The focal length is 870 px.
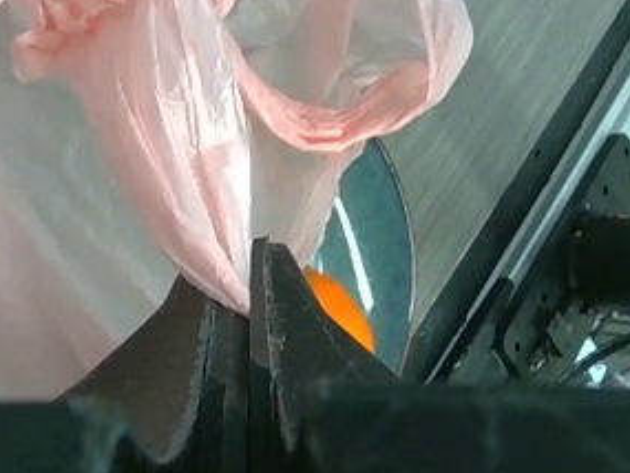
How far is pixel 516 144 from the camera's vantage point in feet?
1.846

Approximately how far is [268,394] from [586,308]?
0.538m

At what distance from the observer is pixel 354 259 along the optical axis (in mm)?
449

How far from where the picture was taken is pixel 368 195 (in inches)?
17.68

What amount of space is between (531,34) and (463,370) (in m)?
0.222

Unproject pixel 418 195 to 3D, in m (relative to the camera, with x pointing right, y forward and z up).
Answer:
(0.059, 0.503, 0.024)

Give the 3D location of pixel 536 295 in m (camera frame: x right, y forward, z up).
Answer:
(0.139, 0.564, -0.036)

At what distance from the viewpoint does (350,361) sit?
9.2 centimetres

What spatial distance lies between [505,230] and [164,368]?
19.53 inches

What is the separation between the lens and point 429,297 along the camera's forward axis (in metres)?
0.514

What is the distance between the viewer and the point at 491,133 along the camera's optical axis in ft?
1.793

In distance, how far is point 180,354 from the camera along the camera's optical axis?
9.2 cm

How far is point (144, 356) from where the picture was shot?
0.092m

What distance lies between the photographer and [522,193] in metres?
0.575

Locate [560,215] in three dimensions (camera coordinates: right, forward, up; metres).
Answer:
(0.162, 0.588, 0.015)
